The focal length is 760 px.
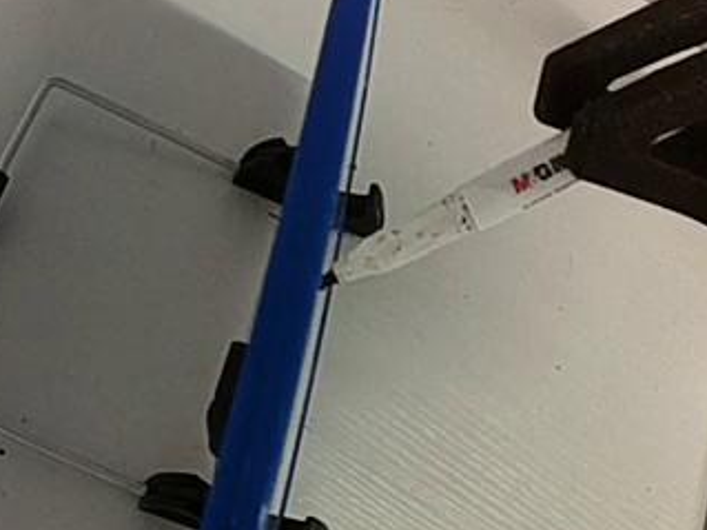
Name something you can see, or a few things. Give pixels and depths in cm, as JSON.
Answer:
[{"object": "white marker", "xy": [464, 202], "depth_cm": 14.4}]

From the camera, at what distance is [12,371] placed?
0.262 m

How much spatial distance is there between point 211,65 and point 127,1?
59 mm

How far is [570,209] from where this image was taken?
0.458m

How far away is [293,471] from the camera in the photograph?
0.297 meters

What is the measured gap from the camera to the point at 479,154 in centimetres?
43.8

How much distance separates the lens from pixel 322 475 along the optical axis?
0.996 feet

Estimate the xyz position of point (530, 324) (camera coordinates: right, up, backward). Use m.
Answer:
(0.095, -0.032, -0.397)

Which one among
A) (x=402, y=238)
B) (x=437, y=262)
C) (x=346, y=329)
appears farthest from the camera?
(x=437, y=262)

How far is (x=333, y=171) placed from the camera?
88 mm

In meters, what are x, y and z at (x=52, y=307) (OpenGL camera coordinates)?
(-0.118, -0.017, -0.281)

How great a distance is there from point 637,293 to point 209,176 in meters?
0.276

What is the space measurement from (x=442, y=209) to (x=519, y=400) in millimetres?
248

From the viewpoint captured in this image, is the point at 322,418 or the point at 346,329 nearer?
the point at 322,418

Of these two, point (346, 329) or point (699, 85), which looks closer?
point (699, 85)

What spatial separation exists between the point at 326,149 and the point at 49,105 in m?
0.274

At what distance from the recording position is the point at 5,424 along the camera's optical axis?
0.827 ft

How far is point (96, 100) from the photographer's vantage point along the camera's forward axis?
332mm
